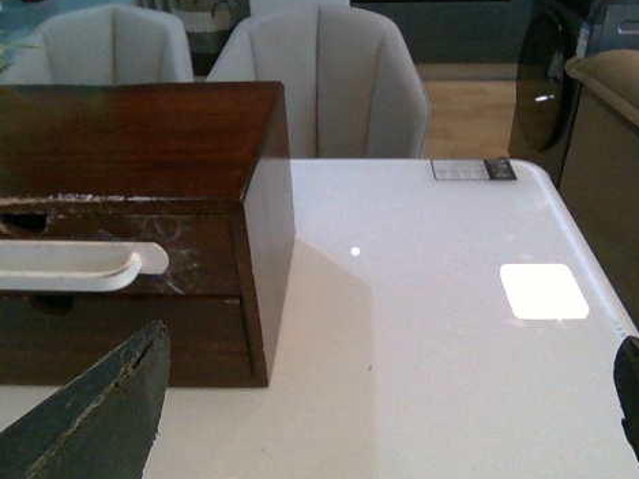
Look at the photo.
Q1. From this vantage point, how far off is the handle at (x=37, y=266) in centimeters? Just the number.
A1. 44.2

Q2. Depth estimate for point (x=423, y=232), please. Measure in centimeters. Just the number.
A2. 75.7

Q3. I'm checking: point (x=301, y=36) further than 70 cm from the camera? Write 1 for yes and 0 for no.
A3. 1

Q4. Which is the far one, point (x=75, y=285) or point (x=47, y=27)?
A4. point (x=47, y=27)

Q5. How far from the camera would you say point (x=277, y=67) is in centimeters? Just the number.
A5. 124.1

Q6. Less than 20 cm from the camera: is that where point (x=190, y=384) is? Write 1 for yes and 0 for no.
A6. 0

Q7. How far from the camera would you say point (x=352, y=78) is in centimeters? Just the number.
A7. 121.7

